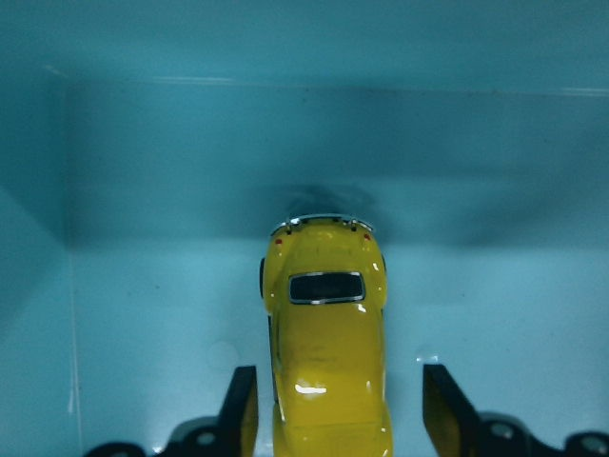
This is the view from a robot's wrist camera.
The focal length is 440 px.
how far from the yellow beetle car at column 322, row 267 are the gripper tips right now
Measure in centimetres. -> About 4.5 centimetres from the yellow beetle car at column 322, row 267.
